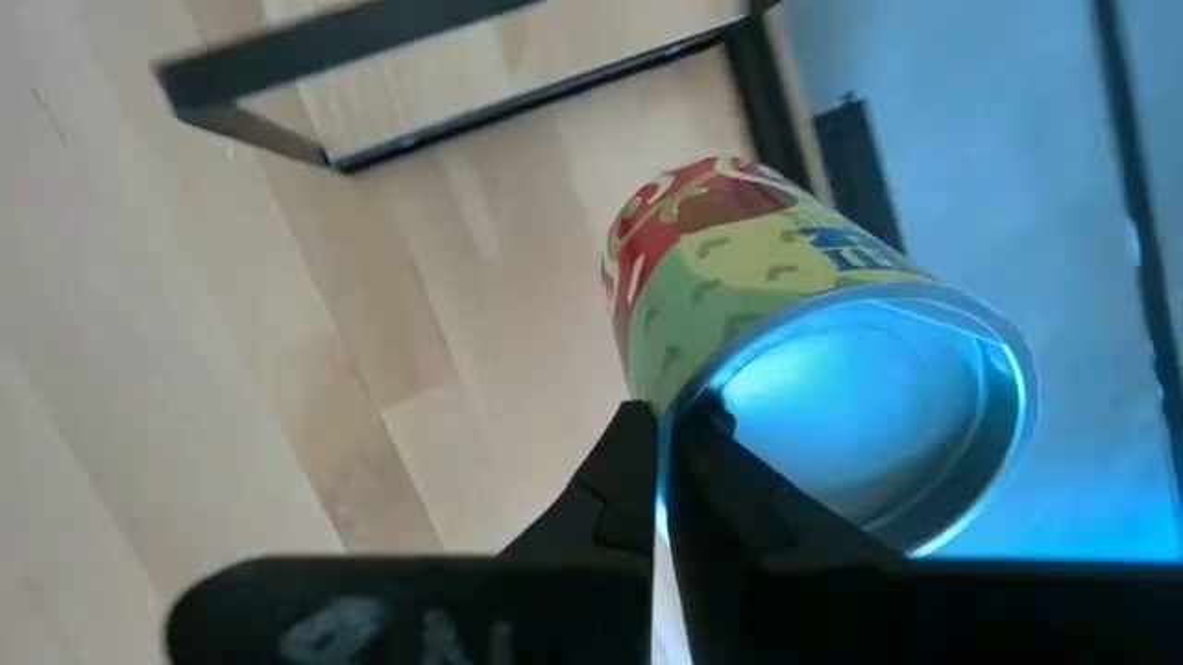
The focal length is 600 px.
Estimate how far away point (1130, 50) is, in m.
1.349
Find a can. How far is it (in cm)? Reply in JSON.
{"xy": [782, 316], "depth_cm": 9.1}
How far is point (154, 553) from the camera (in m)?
0.307
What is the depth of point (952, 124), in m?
1.293
